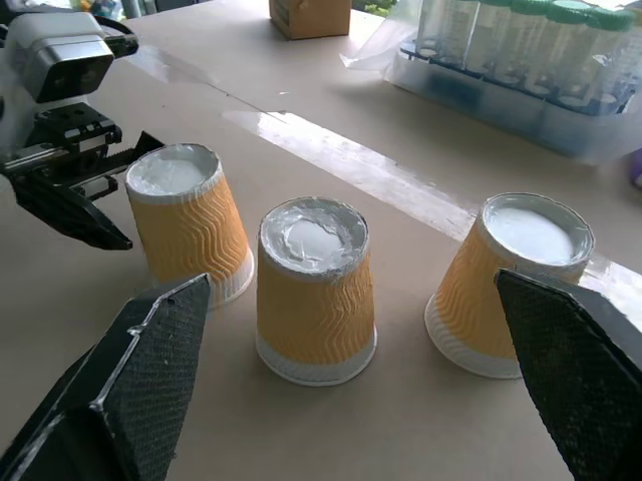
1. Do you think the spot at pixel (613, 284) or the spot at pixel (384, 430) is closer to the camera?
The spot at pixel (384, 430)
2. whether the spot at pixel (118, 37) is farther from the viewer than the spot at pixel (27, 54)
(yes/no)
Yes
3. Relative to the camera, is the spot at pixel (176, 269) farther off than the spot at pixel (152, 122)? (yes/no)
No
